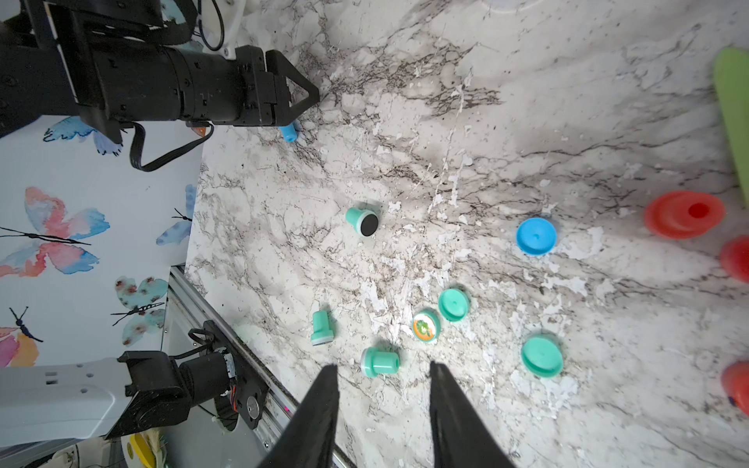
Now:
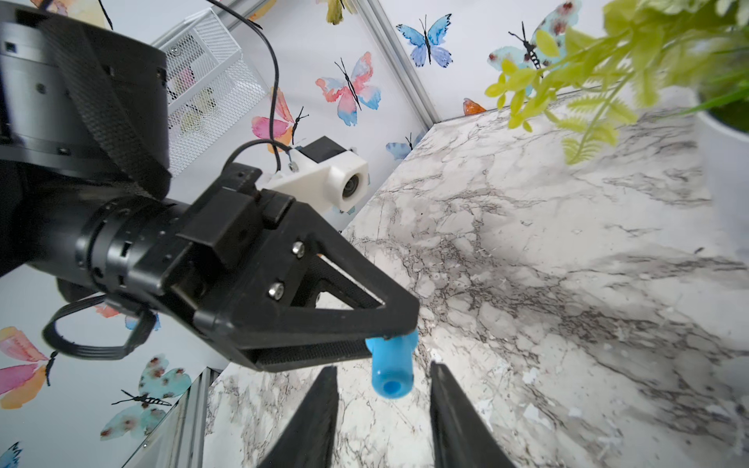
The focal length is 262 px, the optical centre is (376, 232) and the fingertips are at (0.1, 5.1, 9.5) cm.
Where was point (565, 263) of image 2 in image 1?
[385, 30]
